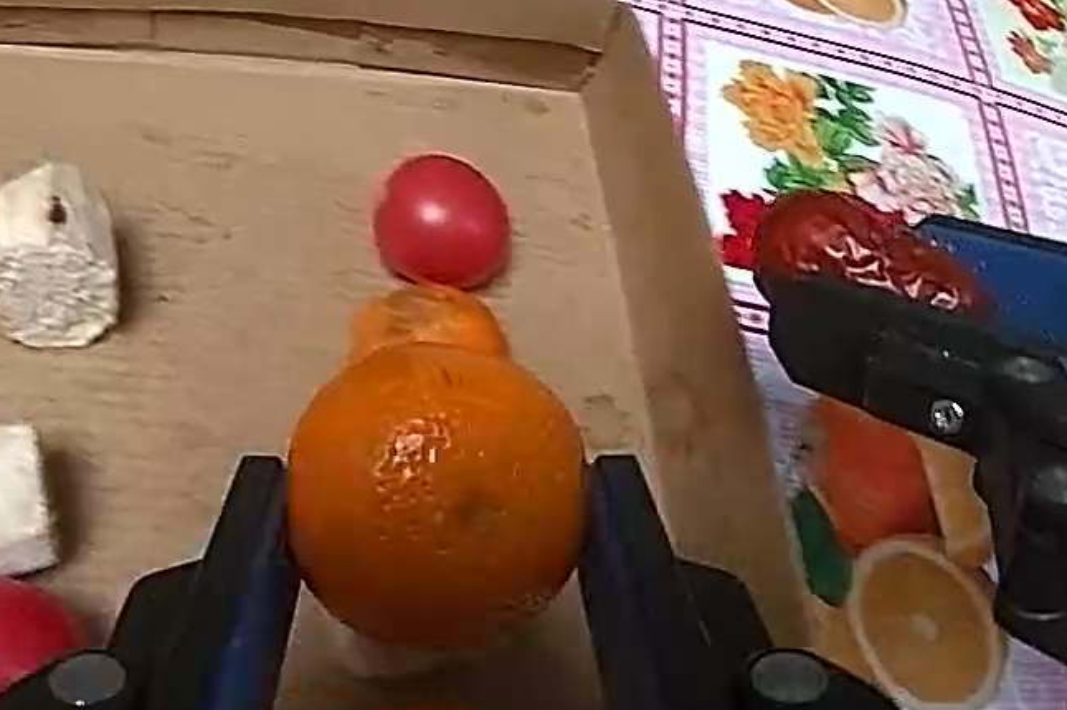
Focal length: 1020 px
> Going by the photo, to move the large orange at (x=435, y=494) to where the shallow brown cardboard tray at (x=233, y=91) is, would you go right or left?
Left.
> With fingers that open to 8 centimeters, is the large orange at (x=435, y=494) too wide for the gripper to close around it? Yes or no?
No.
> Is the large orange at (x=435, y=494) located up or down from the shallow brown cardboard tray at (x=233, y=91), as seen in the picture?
Down.
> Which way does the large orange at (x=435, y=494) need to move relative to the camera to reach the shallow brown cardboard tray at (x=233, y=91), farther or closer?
Farther.
